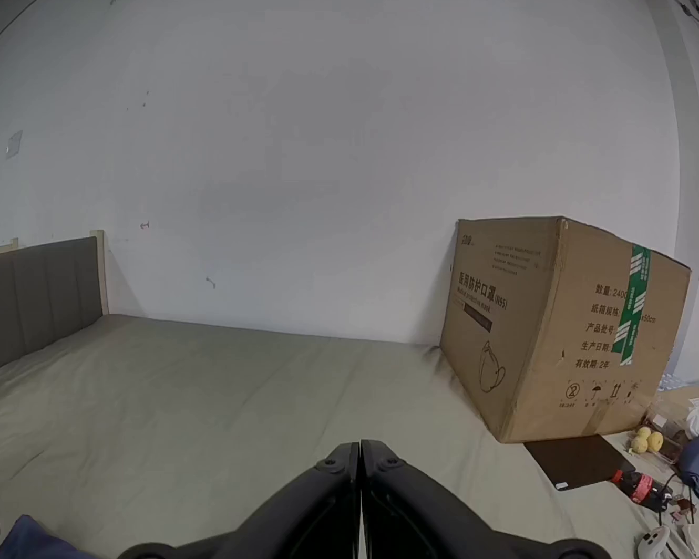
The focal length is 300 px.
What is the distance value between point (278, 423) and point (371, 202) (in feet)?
2.596

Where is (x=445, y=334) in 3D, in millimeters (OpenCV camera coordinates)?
(365, 207, 1083)

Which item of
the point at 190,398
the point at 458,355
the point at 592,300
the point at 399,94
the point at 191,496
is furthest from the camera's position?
the point at 399,94

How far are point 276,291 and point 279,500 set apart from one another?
1087mm

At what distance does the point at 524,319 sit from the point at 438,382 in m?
0.363

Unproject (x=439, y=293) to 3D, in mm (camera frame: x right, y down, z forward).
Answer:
(344, 49, 1107)

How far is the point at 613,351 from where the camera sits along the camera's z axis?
487mm

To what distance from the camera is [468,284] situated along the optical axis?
0.915 m

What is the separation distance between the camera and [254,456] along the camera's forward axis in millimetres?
463

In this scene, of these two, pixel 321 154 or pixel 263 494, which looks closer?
pixel 263 494

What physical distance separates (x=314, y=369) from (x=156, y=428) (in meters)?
0.467

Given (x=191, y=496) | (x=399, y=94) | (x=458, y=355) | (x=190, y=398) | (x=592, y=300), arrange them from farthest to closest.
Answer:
(x=399, y=94) → (x=458, y=355) → (x=190, y=398) → (x=592, y=300) → (x=191, y=496)

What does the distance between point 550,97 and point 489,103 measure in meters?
0.324

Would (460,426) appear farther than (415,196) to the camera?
No

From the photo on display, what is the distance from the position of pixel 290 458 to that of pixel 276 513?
1.640ft

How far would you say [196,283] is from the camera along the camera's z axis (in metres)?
1.117

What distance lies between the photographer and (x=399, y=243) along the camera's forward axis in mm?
1080

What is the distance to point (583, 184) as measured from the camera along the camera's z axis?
3.296ft

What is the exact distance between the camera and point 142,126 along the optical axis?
1.007 meters

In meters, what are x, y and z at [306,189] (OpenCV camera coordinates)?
(-0.156, -0.327, 1.054)

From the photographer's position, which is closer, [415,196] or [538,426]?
[538,426]

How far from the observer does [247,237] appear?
1.086 meters

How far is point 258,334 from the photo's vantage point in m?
1.059
